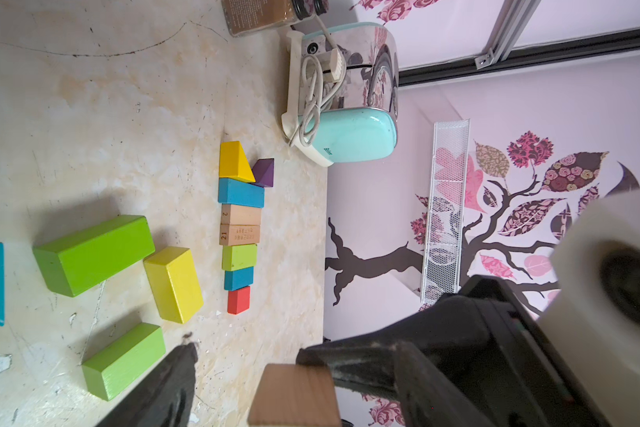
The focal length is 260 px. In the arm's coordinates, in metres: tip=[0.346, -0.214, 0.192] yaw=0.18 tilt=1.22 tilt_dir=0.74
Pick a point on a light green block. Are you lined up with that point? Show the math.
Light green block: pixel (114, 368)
Where the gripper would land if it went straight down: (32, 303)
Error right in the picture ≈ 0.039 m
Error up in the picture ≈ -0.051 m
Picture right, in the arm's axes = (cos(yaw), sin(yaw)) = (cos(0.18), sin(0.18)) = (0.984, 0.179)
Picture up, in the arm's axes = (-sin(yaw), cos(yaw)) = (-0.179, 0.984)
Move = error right × picture right + error up × picture up = 0.039 × (0.984, 0.179) + (-0.051) × (-0.179, 0.984) = (0.048, -0.043) m
Target = tip + move = (0.346, -0.214) + (0.048, -0.043) = (0.394, -0.257) m
Length of the move = √(0.048² + (-0.043)²) = 0.064 m
Lined up (within 0.02 m)? 0.064 ≥ 0.02, so no
